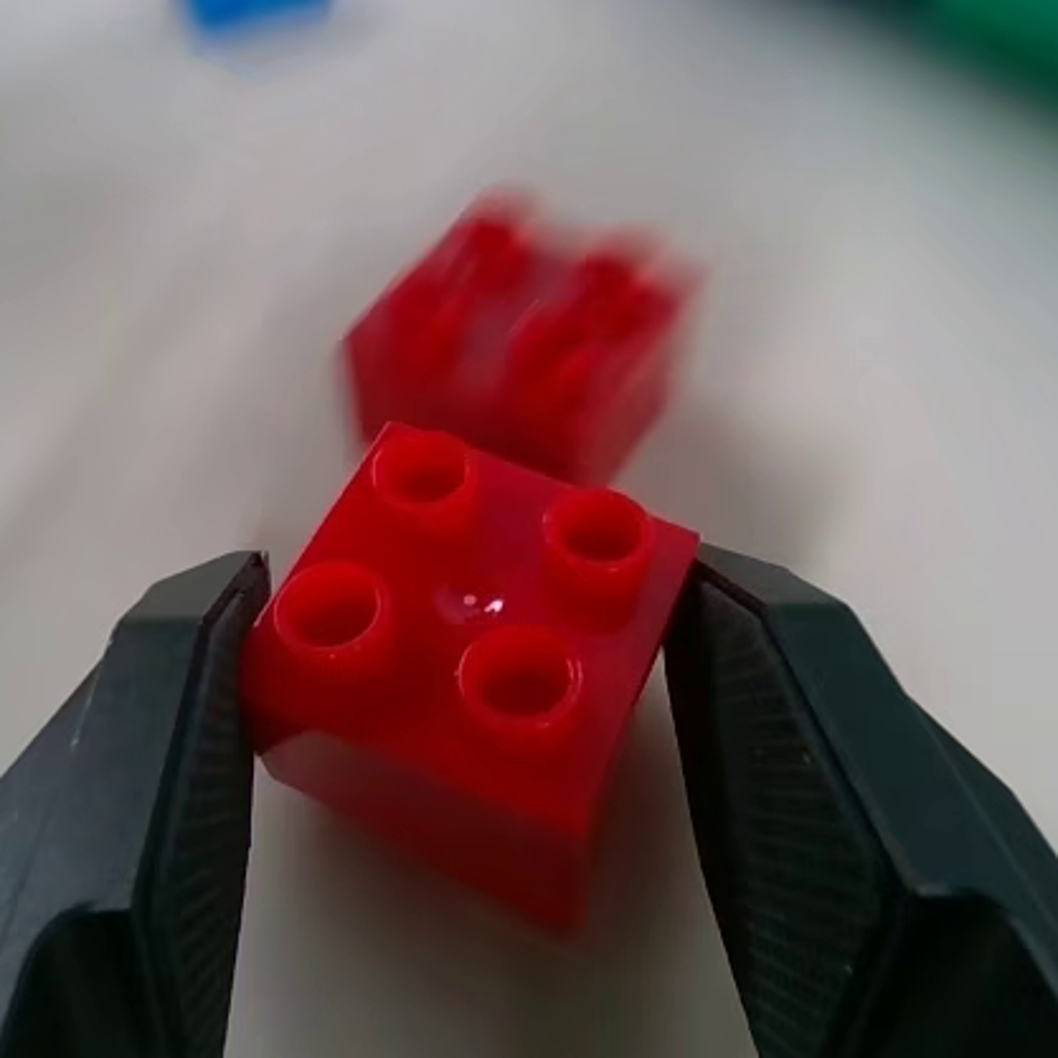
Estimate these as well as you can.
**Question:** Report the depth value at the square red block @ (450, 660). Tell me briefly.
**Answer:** Looks like 8.1 centimeters.

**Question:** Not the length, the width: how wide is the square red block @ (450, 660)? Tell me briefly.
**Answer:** Roughly 3.0 centimeters.

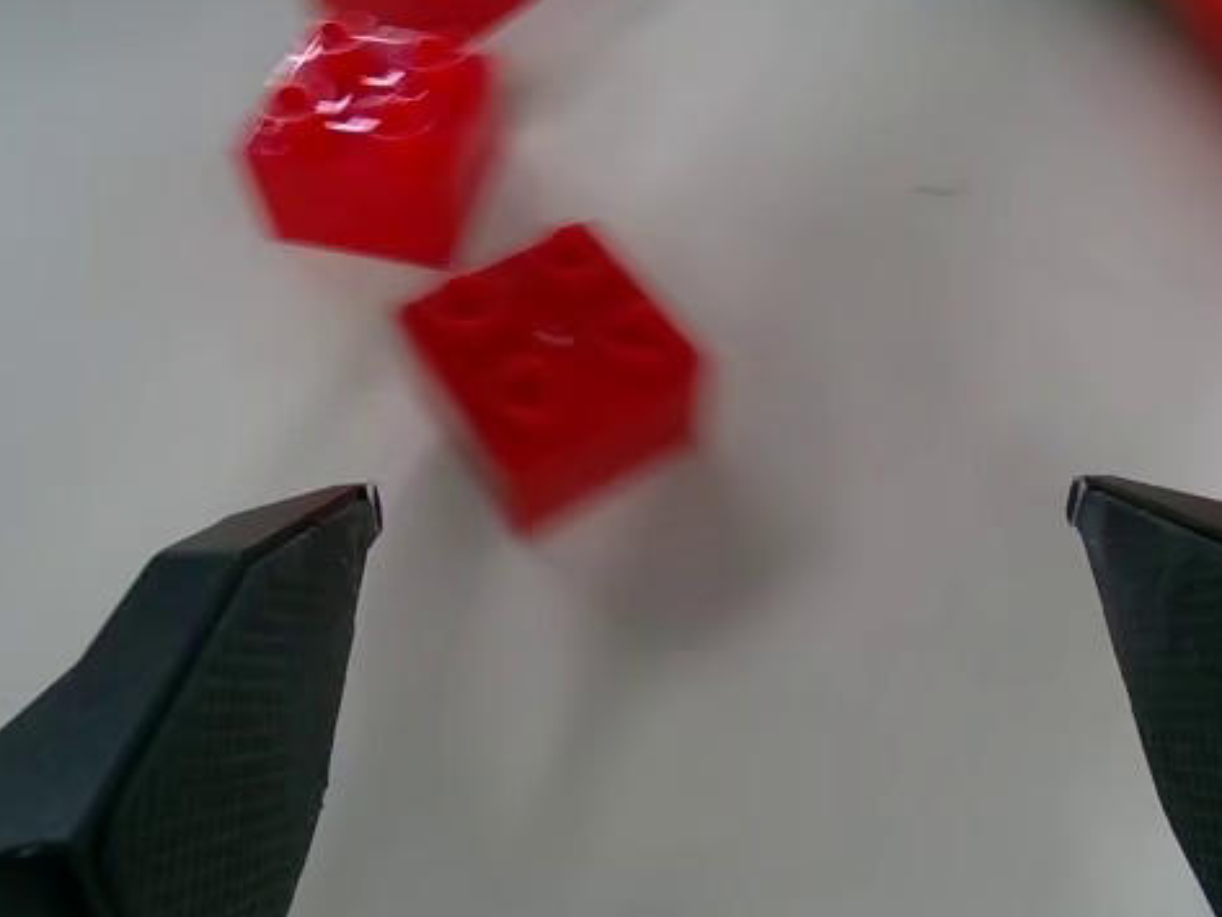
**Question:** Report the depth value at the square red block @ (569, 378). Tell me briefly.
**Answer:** Looks like 14.0 centimeters.

